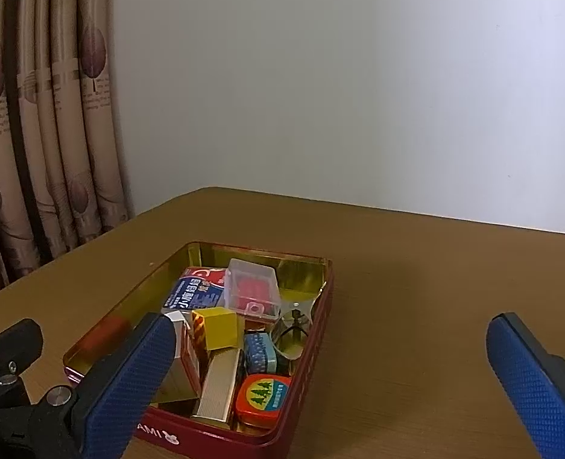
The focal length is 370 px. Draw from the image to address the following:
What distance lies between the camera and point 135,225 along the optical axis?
63.5 centimetres

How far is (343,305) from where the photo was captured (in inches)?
15.71

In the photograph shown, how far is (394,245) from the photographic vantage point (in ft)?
1.706

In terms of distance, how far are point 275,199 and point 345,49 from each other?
0.310m

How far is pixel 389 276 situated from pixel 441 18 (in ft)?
1.382

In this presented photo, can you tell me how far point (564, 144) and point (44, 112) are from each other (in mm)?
1108

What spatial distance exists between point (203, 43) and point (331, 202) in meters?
0.439

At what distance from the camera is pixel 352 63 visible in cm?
59.3

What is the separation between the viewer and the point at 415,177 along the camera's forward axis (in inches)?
24.31

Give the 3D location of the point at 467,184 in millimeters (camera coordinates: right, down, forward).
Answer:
(315, -74, 577)

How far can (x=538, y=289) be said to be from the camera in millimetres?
374

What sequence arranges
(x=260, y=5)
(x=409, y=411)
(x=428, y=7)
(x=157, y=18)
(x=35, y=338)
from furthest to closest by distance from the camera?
(x=157, y=18)
(x=260, y=5)
(x=428, y=7)
(x=409, y=411)
(x=35, y=338)

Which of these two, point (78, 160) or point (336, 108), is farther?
point (78, 160)

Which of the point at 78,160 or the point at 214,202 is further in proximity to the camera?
the point at 78,160

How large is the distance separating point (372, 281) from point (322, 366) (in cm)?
15.3

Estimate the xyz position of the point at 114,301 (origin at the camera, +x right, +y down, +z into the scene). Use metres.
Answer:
(-0.208, 0.089, 0.419)

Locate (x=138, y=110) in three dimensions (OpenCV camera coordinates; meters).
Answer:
(-0.381, -0.300, 0.877)

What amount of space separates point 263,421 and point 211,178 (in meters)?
0.657

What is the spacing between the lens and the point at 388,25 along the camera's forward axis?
1.762 feet

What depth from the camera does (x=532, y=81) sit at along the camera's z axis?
457 mm

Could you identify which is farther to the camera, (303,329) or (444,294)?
(444,294)

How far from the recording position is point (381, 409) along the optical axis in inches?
10.29

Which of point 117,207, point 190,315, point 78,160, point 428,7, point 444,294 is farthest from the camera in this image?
point 117,207
